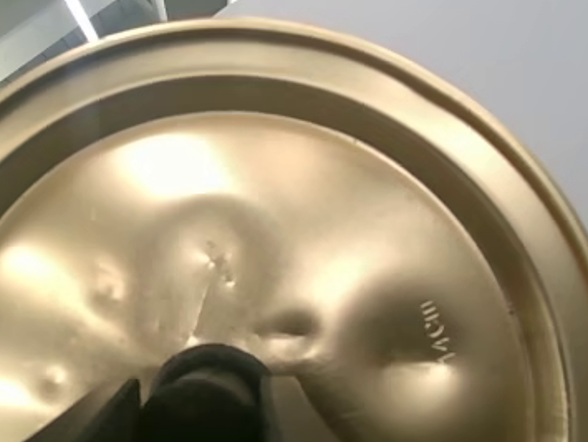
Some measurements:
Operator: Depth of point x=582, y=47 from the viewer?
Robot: I'd estimate 43.3 cm.
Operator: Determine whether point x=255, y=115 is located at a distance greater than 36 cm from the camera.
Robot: No.
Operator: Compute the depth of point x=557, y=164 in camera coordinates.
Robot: 42.8 cm from the camera.
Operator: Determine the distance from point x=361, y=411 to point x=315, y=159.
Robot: About 5.6 cm, straight-line.
